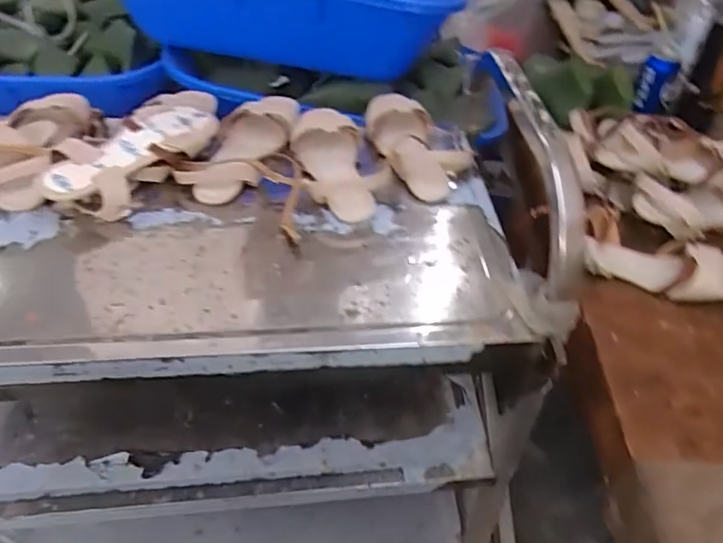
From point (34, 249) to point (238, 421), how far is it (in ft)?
1.08

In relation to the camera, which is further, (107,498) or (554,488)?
(554,488)

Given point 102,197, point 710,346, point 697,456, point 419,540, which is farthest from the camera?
point 419,540

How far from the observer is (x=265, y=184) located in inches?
28.16

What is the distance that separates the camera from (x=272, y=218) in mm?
716

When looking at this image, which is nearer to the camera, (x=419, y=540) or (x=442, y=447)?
(x=442, y=447)

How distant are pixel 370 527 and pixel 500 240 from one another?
56.1 centimetres

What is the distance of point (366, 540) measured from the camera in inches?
36.24

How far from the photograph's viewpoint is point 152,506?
0.70 m

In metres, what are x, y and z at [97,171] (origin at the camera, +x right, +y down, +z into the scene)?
(-0.305, -0.116, 0.683)

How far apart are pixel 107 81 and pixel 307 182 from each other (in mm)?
508

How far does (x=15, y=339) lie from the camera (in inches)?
21.65

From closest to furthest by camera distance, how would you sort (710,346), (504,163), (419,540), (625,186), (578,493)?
(710,346) < (625,186) < (419,540) < (578,493) < (504,163)

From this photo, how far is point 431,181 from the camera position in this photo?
28.49 inches

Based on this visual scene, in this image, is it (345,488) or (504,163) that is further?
(504,163)

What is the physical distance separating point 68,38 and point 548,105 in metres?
0.95

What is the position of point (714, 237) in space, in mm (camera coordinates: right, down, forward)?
(478, -46, 709)

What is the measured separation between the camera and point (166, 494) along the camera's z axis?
0.71 meters

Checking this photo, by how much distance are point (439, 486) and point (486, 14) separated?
1.63 metres

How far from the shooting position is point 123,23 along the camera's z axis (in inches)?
43.91

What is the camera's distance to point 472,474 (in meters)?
0.73

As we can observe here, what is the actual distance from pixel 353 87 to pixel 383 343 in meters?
0.58

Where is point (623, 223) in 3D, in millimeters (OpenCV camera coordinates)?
(369, -67, 751)
